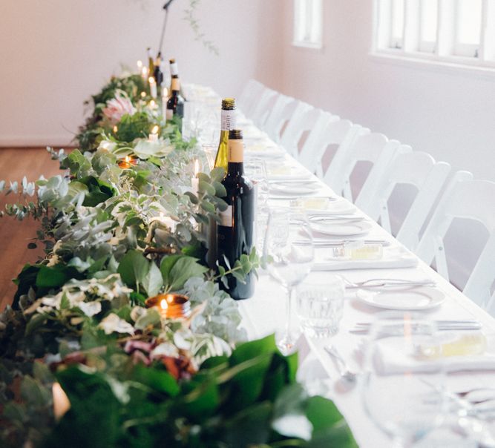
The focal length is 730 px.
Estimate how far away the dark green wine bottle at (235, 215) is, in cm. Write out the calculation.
Endpoints: (236, 129), (235, 299)
Actual size ~ 35.3 cm
Apparent size = sqrt((236 - 235)**2 + (299 - 129)**2) = 170 px
Distance = focal length * actual size / apparent size = 730 * 35.3 / 170 = 151.6 cm
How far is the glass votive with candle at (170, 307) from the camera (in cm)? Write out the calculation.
Endpoints: (145, 305), (190, 305)
Actual size ~ 7.1 cm
Apparent size = 190 - 145 = 45 px
Distance = focal length * actual size / apparent size = 730 * 7.1 / 45 = 115.2 cm
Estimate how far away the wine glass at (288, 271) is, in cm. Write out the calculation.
Endpoints: (287, 207), (287, 353)
Actual size ~ 26.7 cm
Apparent size = 353 - 207 = 146 px
Distance = focal length * actual size / apparent size = 730 * 26.7 / 146 = 133.5 cm
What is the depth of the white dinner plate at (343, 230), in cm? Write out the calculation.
Endpoints: (310, 230), (370, 228)
Actual size ~ 17.9 cm
Apparent size = sqrt((370 - 310)**2 + (230 - 228)**2) = 60 px
Distance = focal length * actual size / apparent size = 730 * 17.9 / 60 = 217.8 cm
